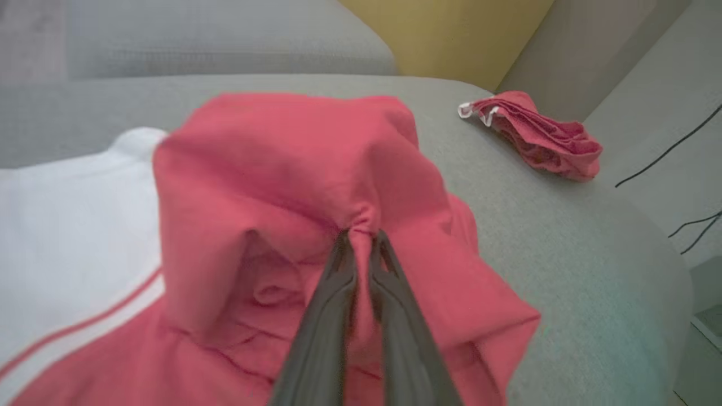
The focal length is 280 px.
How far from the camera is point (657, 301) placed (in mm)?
251

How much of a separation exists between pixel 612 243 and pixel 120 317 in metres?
0.411

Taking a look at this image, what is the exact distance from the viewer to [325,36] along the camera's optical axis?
0.493 m

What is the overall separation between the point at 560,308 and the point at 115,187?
1.000 feet

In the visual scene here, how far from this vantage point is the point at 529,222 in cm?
25.1

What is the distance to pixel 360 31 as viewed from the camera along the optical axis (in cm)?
58.6

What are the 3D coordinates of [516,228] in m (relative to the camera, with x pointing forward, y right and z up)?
(0.238, 0.135, -0.011)

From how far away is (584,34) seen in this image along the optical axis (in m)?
0.590

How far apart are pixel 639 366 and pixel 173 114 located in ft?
1.351

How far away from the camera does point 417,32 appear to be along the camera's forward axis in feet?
1.909

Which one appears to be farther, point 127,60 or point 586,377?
point 127,60

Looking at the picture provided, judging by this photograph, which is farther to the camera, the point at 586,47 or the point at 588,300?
the point at 586,47

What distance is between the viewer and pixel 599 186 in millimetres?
366

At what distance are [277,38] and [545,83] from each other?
2.145ft

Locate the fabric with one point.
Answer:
[316,185]

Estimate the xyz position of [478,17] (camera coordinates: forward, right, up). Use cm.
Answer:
(52.7, 23.1, 39.2)

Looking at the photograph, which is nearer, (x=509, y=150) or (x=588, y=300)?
(x=588, y=300)

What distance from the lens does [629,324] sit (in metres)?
0.219
